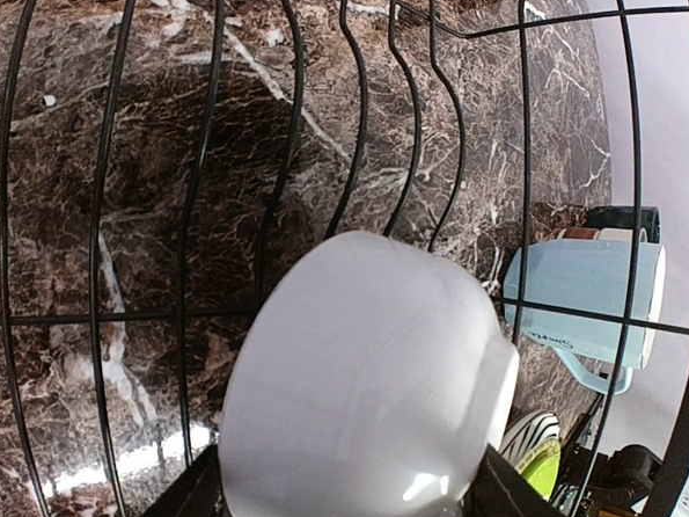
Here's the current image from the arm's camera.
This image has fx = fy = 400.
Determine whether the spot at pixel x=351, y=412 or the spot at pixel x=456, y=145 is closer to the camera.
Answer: the spot at pixel x=351, y=412
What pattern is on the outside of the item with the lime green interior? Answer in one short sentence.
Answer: It has black and white zebra-like stripes.
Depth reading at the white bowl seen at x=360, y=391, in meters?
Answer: around 0.078 meters
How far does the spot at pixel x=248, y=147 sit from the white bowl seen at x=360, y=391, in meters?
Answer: around 0.101 meters
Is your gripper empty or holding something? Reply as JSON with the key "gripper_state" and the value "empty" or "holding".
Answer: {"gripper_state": "holding"}
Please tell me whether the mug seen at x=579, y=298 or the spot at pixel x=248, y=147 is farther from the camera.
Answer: the mug seen at x=579, y=298
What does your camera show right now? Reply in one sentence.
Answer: A glossy white bowl is close to the camera by a black wire rack, with a brown marbled surface behind it and a light blue mug and other items off to the right.
